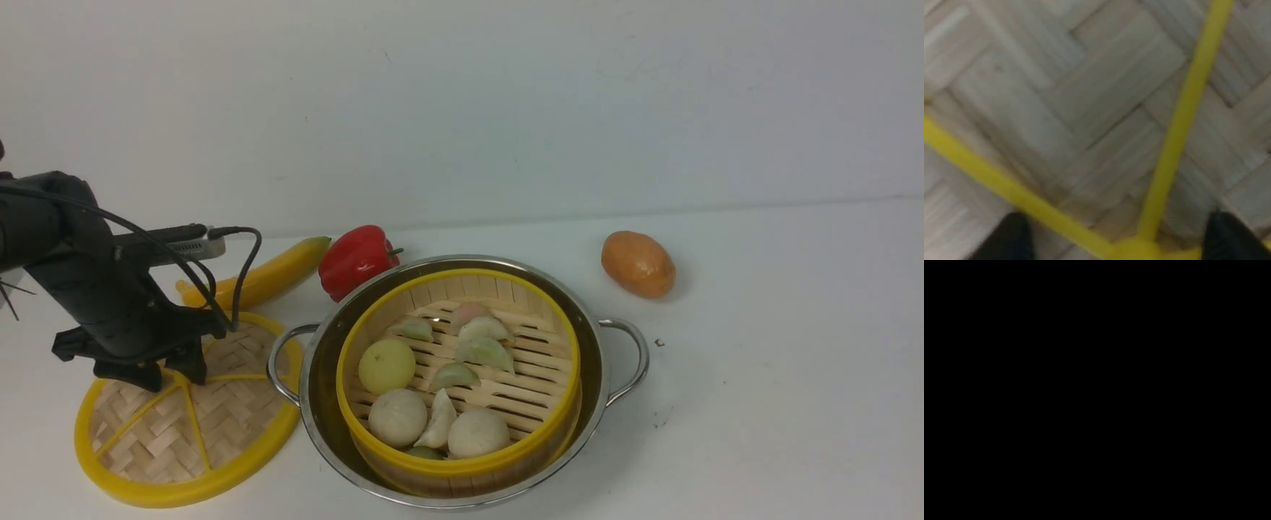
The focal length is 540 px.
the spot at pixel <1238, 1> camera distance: 4.7 inches
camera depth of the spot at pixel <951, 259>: 5.1 inches
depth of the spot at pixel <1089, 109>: 4.8 inches
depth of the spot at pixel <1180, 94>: 4.7 inches
